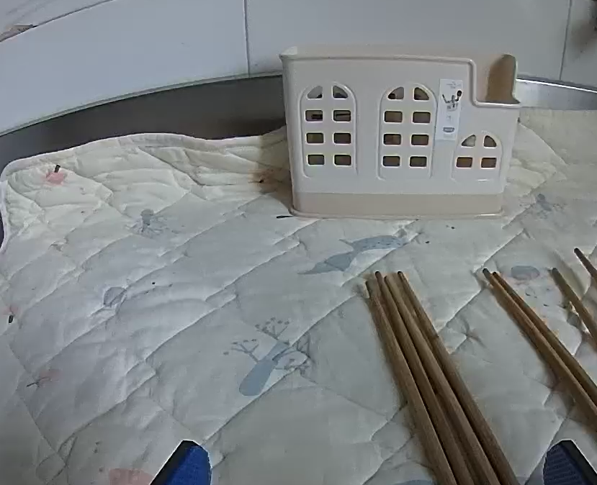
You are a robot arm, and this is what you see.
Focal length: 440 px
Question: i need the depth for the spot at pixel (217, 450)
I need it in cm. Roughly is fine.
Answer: It's 20 cm away.

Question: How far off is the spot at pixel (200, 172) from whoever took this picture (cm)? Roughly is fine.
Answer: Looks like 43 cm.

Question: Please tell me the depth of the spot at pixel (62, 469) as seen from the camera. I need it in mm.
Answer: Close to 193 mm.

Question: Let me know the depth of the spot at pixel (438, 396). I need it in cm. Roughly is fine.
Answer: About 21 cm.

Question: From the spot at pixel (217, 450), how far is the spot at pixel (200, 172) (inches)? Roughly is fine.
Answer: ~12 in

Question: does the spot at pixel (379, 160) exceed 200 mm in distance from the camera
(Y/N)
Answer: Y

